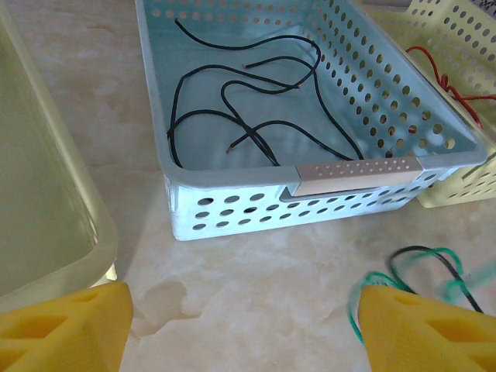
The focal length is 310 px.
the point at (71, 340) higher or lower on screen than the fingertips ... lower
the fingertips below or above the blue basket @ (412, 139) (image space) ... below
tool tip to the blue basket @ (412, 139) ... 21.5 centimeters
